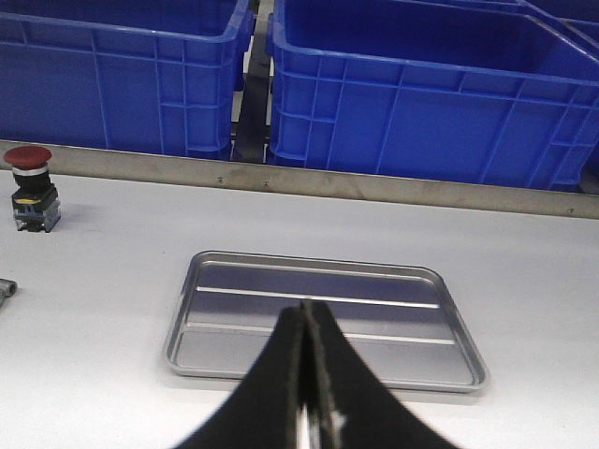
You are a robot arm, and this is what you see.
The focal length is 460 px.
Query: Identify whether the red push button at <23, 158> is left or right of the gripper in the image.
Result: left
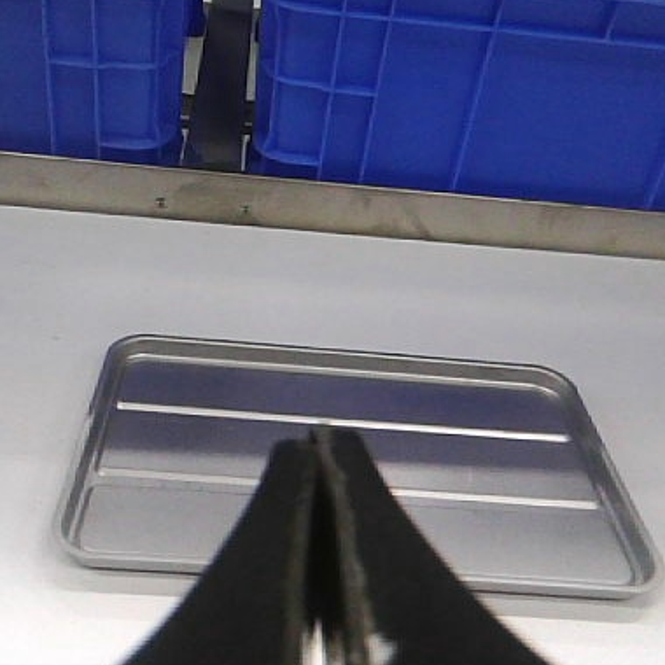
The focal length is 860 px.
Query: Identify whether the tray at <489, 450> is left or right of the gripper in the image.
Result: right
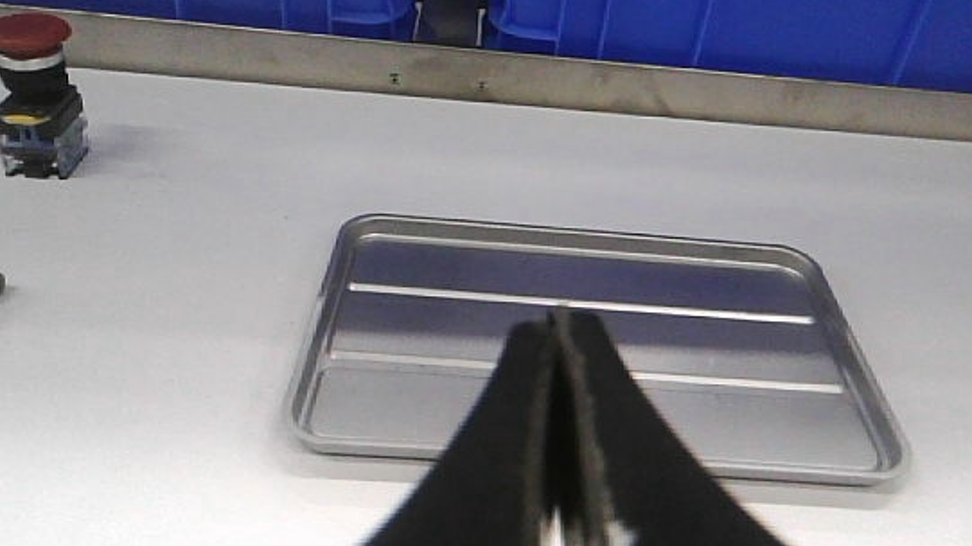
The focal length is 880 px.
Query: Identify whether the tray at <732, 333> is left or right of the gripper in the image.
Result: right
